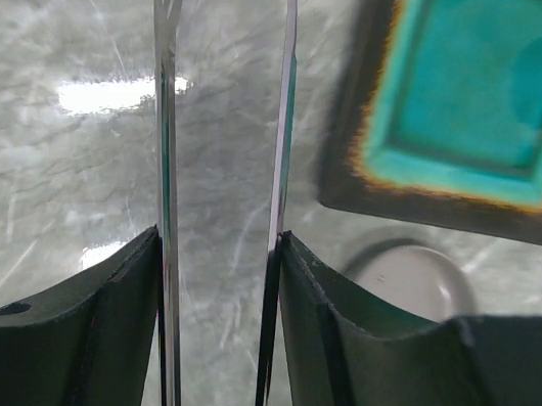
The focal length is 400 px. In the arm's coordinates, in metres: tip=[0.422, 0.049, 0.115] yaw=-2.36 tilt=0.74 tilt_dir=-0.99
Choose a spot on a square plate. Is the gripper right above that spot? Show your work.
Square plate: at (448, 137)
Where the gripper would land: (198, 190)
Error right in the picture ≈ 0.165 m
Error up in the picture ≈ 0.035 m
Picture right, in the arm's axes = (cos(yaw), sin(yaw)) = (cos(-2.36), sin(-2.36)) = (-0.710, -0.704)
Picture up, in the arm's axes = (-sin(yaw), cos(yaw)) = (0.704, -0.710)
Move = error right * picture right + error up * picture up = 0.165 * (-0.710, -0.704) + 0.035 * (0.704, -0.710) = (-0.093, -0.141) m
Goal = tip + move = (0.422, 0.049) + (-0.093, -0.141) = (0.329, -0.092) m
Length of the move = sqrt((-0.093)^2 + (-0.141)^2) = 0.169 m
Lined up (within 0.02 m)? 0.169 >= 0.02, so no
